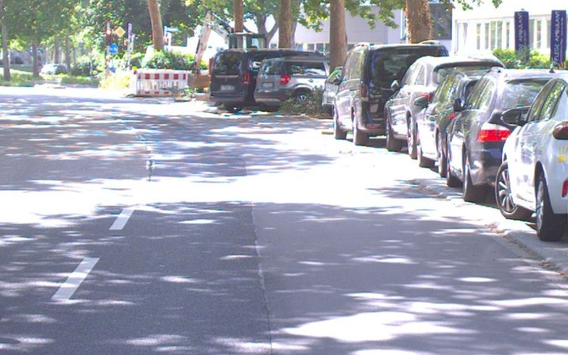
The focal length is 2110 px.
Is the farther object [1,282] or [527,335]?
[1,282]

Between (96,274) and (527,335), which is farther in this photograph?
(96,274)

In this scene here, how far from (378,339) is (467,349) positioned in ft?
1.97

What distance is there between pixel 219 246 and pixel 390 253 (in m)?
1.58

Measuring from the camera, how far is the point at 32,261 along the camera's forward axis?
16.3 meters

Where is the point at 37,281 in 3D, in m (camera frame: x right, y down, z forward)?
(-1.73, 0.72, 14.91)

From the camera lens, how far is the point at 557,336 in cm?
1155

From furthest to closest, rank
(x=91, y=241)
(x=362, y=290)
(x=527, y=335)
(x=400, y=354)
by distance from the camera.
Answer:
(x=91, y=241) > (x=362, y=290) > (x=527, y=335) > (x=400, y=354)

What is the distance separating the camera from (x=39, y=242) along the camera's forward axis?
18.3 m

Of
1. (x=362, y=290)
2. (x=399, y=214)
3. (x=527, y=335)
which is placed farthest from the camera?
(x=399, y=214)

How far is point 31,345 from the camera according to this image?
11272 mm

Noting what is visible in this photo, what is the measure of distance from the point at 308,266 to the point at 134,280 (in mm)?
1575

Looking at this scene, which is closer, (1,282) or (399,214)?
(1,282)

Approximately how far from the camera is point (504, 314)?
41.3ft

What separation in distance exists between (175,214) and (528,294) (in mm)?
8232

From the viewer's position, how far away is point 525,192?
67.2ft

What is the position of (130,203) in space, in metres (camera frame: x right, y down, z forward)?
(-1.70, 0.29, 23.45)

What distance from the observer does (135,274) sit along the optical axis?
15.2 metres

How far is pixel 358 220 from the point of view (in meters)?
20.4

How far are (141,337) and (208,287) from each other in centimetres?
277

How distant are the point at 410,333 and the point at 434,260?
4299 mm

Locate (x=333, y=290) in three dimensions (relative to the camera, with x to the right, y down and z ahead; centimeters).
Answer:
(33, 75, 1414)

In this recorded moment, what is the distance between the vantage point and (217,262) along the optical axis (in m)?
16.7
